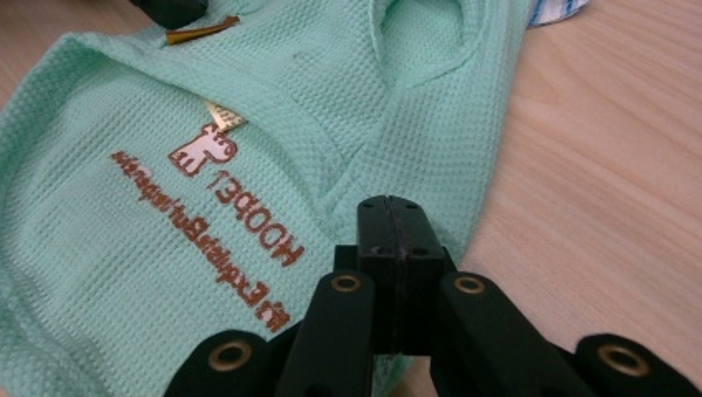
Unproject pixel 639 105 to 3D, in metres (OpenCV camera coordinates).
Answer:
(0.106, -0.034, 0.131)

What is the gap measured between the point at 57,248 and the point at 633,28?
238mm

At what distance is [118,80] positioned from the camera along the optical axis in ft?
0.503

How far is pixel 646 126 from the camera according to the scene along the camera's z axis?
12.7cm

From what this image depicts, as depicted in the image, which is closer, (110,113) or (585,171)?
(585,171)

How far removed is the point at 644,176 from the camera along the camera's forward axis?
120mm

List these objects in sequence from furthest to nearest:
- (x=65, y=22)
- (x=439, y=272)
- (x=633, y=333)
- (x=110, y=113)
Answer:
1. (x=65, y=22)
2. (x=110, y=113)
3. (x=633, y=333)
4. (x=439, y=272)

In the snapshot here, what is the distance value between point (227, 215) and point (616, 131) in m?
0.142

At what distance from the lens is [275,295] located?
0.377ft

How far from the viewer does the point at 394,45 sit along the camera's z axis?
15.0cm

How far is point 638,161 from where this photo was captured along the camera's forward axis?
0.122 metres

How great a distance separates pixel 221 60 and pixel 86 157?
66mm

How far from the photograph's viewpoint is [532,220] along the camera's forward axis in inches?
4.62

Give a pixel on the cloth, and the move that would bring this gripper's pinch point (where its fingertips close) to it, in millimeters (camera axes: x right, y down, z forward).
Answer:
(125, 273), offset (-86, 19, 9)

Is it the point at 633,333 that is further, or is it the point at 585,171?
the point at 585,171

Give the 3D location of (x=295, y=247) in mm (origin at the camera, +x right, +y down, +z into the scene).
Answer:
(-17, 15, 110)

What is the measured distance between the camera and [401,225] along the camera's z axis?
82 mm

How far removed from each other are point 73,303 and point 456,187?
129 mm
